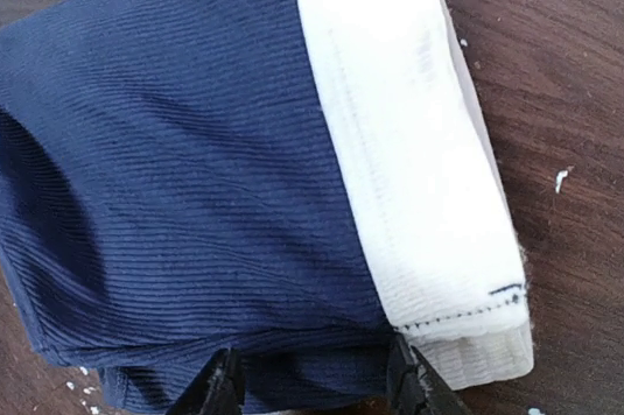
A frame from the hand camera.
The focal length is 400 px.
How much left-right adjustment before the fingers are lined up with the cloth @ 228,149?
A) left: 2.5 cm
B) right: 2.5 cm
A

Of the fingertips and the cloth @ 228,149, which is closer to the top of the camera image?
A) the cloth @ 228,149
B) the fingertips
A

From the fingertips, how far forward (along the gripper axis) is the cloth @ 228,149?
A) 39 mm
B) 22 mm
A

